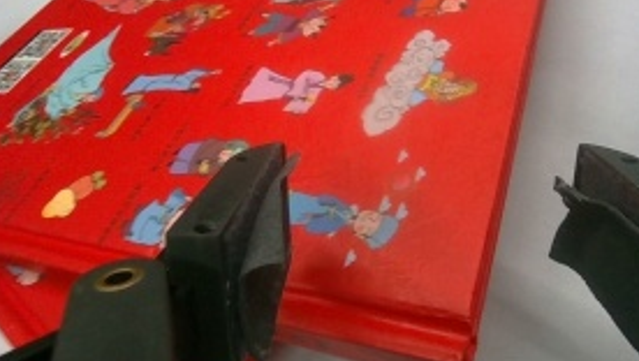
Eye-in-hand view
The spot at pixel [72, 158]: less than 80 millimeters from camera?
A) Yes
B) No
=> B
I need to know which is nearer the camera, the spot at pixel [302, 38] or the spot at pixel [188, 255].
A) the spot at pixel [188, 255]
B) the spot at pixel [302, 38]
=> A
What is the Euclidean distance between the spot at pixel [84, 241] and the spot at pixel [188, 255]?
A) 85 millimeters
B) 127 millimeters
=> A
the depth at the spot at pixel [589, 21]?
A) 106 millimeters
B) 175 millimeters
=> B
Tell me the distance from the camera to the spot at pixel [563, 54].
A) 171 millimeters
B) 93 millimeters
=> A
